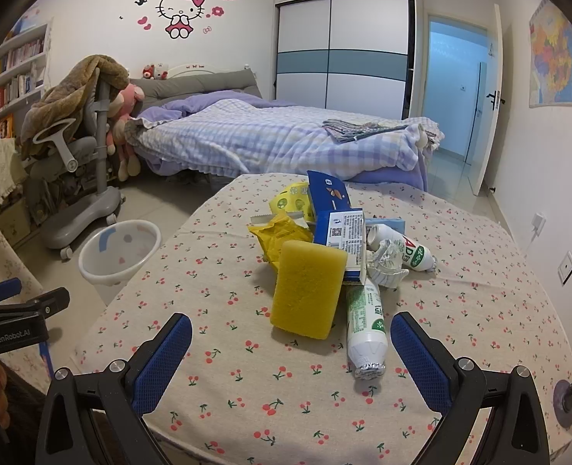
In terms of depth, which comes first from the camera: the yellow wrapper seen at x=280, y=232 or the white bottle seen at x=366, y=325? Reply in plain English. Going with the white bottle.
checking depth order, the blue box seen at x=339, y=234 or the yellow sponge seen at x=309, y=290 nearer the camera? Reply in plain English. The closer one is the yellow sponge.
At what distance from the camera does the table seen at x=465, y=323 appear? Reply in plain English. Somewhere near 22.8 cm.
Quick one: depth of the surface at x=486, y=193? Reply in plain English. Maybe 164.2 cm.
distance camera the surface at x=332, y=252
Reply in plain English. Depth: 21.0 cm.
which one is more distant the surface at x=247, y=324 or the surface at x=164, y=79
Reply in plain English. Looks like the surface at x=164, y=79.
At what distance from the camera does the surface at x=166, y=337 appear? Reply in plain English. I'd estimate 8.3 cm.
